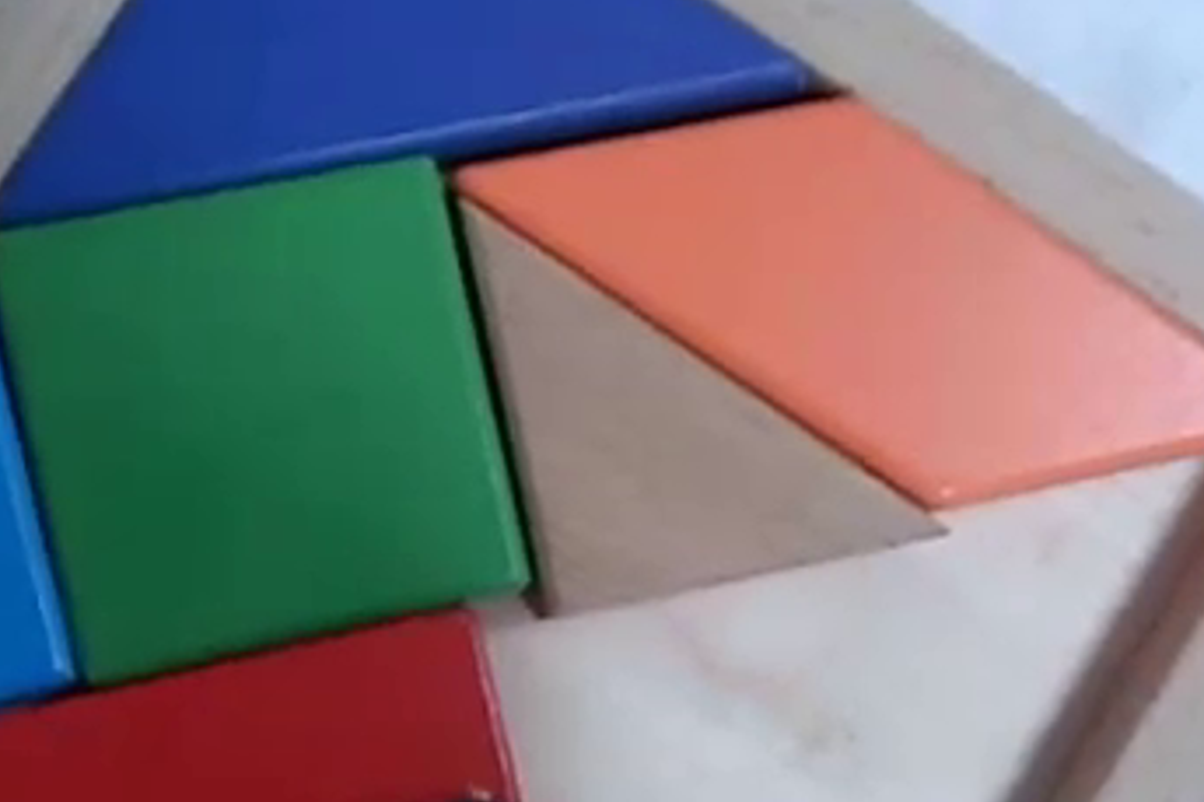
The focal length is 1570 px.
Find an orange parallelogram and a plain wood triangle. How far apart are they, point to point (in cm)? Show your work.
Orange parallelogram: at (876, 292), depth ≈ 14.2 cm
Plain wood triangle: at (635, 471), depth ≈ 13.8 cm
Offset across the image ≈ 2.7 cm
Depth offset = 14.2 − 13.8 = 0.4 cm
Distance = √(offset across the image² + depth offset²) = √(2.7² + 0.4²) = 2.7 cm
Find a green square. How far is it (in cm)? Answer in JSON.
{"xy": [250, 401], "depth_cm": 13.4}
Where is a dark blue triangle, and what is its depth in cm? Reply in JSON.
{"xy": [358, 15], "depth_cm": 13.6}
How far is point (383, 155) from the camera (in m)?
0.136
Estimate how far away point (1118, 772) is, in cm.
14.5
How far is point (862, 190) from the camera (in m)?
0.142
